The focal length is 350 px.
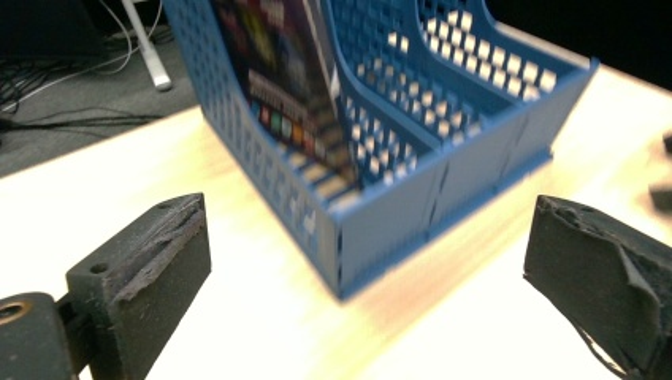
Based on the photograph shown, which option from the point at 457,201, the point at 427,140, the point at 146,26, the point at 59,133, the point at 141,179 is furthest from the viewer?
the point at 146,26

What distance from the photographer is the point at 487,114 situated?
11.00 inches

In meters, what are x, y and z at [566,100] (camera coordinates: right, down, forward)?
(0.183, -0.071, 0.271)

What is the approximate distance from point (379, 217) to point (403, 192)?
0.02 metres

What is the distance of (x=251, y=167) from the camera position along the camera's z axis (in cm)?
29.1

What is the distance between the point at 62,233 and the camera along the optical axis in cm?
28.2

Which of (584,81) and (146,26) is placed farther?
(146,26)

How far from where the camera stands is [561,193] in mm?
304

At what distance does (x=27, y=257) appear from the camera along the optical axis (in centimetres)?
26.7

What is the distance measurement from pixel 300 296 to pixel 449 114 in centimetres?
19.7

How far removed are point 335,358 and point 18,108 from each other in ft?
6.01

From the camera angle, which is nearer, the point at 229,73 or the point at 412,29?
the point at 229,73

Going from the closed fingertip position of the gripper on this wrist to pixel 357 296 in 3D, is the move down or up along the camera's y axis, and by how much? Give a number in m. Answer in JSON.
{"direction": "down", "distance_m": 0.068}

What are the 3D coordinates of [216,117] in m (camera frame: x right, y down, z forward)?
(-0.114, -0.069, 0.327)

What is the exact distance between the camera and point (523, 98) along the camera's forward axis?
12.80 inches

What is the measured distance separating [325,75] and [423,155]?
0.08 metres

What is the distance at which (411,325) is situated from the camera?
22.9 cm

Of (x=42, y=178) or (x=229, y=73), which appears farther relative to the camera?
(x=42, y=178)

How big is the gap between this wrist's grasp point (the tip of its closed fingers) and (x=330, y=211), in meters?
0.06

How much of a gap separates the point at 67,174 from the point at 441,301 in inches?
13.96

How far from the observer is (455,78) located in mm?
283

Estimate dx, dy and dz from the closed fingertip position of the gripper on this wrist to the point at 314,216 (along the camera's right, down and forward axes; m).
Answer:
(-0.022, 0.008, 0.086)

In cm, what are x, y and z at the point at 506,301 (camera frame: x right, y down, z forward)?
(11.9, 7.8, 23.8)

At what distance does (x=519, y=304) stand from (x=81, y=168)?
399 mm

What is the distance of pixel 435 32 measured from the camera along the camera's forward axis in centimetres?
36.9

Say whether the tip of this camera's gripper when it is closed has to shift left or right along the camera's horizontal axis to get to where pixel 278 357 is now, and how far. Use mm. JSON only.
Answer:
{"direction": "left", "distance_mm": 46}

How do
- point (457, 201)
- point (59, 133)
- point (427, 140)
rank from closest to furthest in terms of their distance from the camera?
point (427, 140) → point (457, 201) → point (59, 133)
